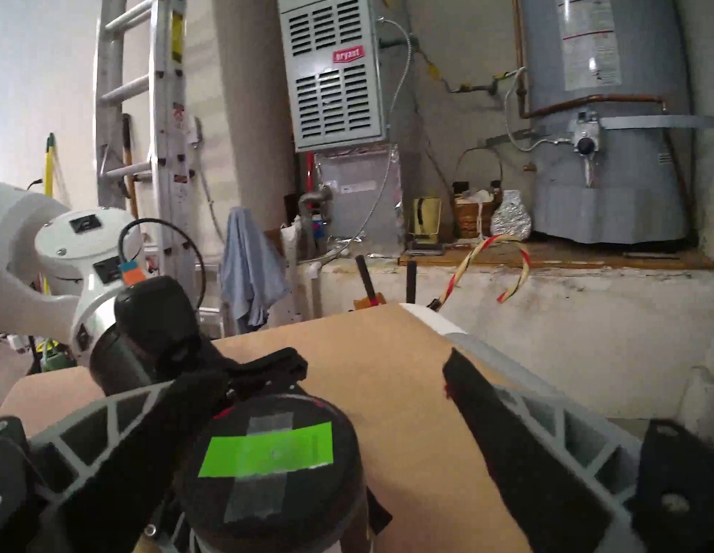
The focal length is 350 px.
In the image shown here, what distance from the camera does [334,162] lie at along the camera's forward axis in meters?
1.458

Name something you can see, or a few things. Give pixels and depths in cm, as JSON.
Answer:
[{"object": "jar", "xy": [280, 533], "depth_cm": 8.8}]

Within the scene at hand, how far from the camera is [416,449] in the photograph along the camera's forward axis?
228mm

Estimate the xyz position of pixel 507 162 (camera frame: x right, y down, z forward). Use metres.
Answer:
(0.667, -0.508, 1.539)

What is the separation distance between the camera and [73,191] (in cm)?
178.7

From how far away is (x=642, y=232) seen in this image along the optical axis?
1111 mm

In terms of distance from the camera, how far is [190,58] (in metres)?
1.317

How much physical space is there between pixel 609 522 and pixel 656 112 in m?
1.434

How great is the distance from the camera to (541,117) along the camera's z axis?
1278 mm

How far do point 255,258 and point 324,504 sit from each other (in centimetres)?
114.9

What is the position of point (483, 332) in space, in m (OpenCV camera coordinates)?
(0.446, 0.194, 1.232)

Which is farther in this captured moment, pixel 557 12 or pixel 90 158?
pixel 90 158

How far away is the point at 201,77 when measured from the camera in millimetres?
1335

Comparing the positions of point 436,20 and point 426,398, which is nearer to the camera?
point 426,398

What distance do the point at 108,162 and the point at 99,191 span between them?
0.413ft

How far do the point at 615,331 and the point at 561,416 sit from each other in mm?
1331

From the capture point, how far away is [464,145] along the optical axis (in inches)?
67.99

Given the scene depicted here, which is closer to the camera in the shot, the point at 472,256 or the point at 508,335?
the point at 472,256
